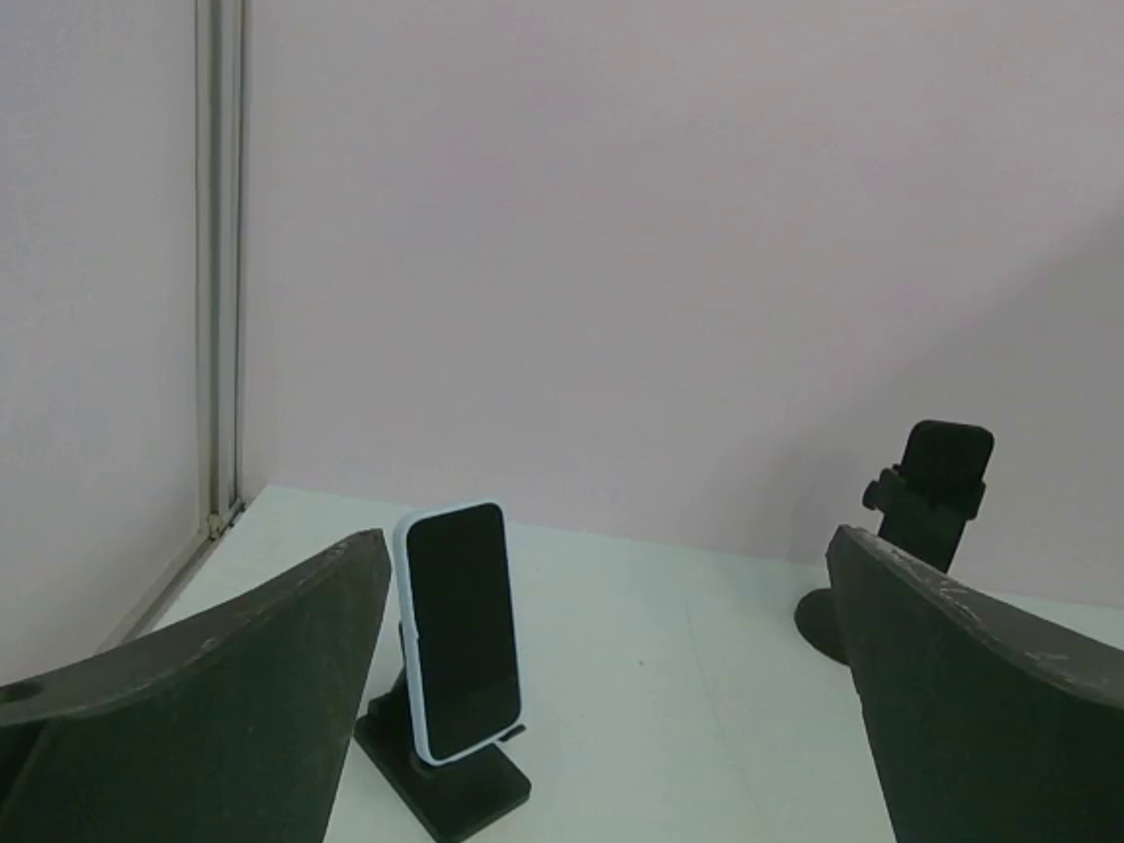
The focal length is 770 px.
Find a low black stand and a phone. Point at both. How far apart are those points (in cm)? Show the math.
Low black stand: pixel (460, 797), depth ≈ 47.5 cm
Phone: pixel (460, 646), depth ≈ 45.2 cm
Gap in the image plane ≈ 10.1 cm
Depth gap = 47.5 - 45.2 = 2.3 cm
Straight-line distance = sqrt(gap in the image plane^2 + depth gap^2) = sqrt(10.1^2 + 2.3^2) = 10.4 cm
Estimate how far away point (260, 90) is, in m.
0.624
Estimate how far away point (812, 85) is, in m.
0.647
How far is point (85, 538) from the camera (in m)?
0.538
